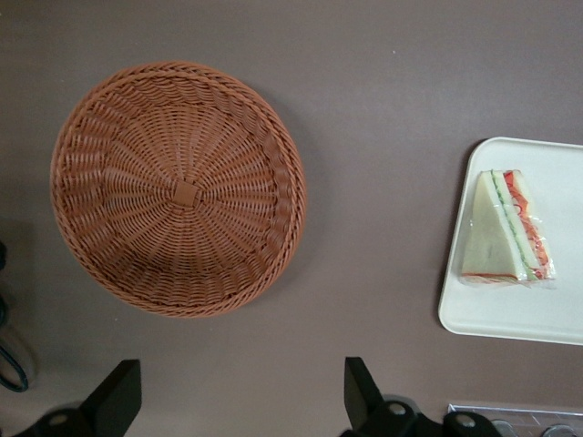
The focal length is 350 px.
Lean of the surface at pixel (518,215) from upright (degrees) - 42°
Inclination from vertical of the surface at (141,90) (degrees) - 29°
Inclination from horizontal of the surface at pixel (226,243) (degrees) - 2°
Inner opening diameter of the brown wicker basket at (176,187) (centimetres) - 27.3 cm
